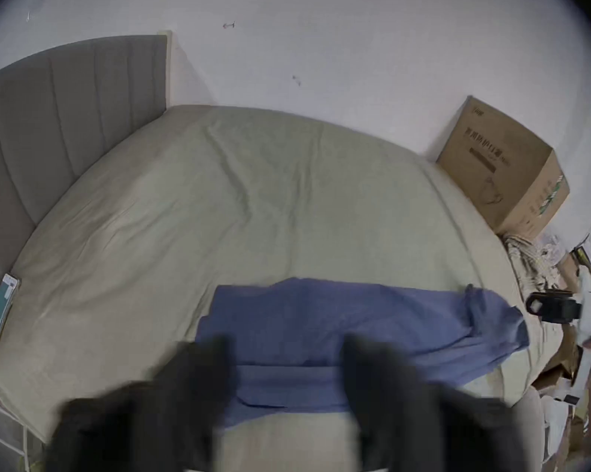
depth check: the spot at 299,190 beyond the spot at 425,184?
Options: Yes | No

No

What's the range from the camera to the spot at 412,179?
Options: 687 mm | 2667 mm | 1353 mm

687 mm

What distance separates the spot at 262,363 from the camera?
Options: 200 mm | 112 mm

200 mm

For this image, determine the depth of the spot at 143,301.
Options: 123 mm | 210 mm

210 mm

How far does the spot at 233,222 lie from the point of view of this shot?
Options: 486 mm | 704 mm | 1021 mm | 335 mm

335 mm

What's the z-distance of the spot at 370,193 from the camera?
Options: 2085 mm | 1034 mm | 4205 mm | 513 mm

513 mm

